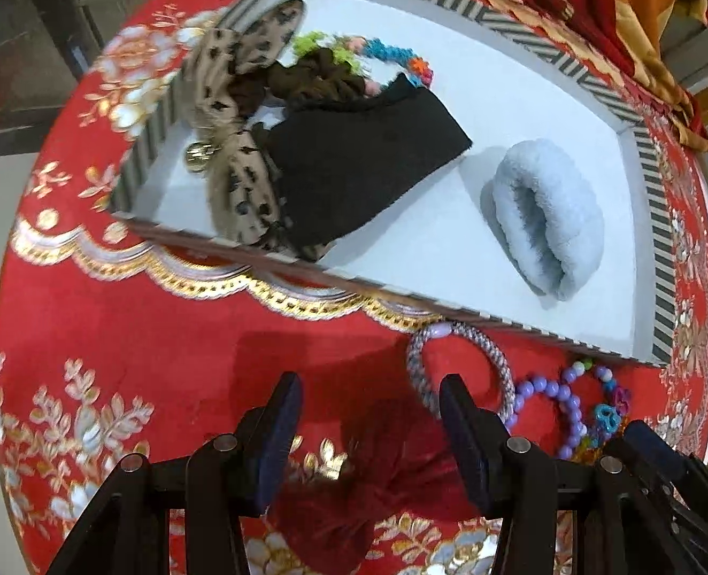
The depth of the dark red velvet scrunchie near (368, 488) is 12cm.
The camera is separated from the gold charm near (199, 157) by 13cm.
Looking at the surface at (592, 106) and the surface at (576, 235), the camera sits closer to the surface at (576, 235).
Of the surface at (320, 403) and the surface at (483, 83), the one with the larger depth is the surface at (483, 83).
The gold charm near (199, 157) and the dark red velvet scrunchie near (368, 488) sit about 16cm from each other.
